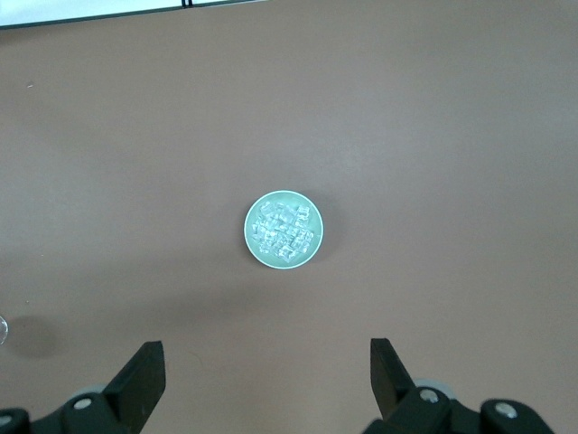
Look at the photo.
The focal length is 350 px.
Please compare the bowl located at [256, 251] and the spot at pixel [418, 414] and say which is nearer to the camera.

the spot at pixel [418, 414]

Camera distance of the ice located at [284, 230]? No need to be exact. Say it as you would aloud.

six hundred seventeen millimetres

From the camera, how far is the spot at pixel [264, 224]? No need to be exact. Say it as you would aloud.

six hundred fifteen millimetres

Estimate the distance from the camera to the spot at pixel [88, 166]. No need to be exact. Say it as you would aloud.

six hundred thirty-two millimetres

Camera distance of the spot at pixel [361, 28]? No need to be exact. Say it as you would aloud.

six hundred twenty-two millimetres

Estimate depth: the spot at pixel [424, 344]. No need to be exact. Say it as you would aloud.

six hundred fifty-nine millimetres

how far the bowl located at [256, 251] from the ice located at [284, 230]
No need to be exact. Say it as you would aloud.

sixty-two millimetres

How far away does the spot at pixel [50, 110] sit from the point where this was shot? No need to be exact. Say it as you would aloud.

six hundred twenty-five millimetres

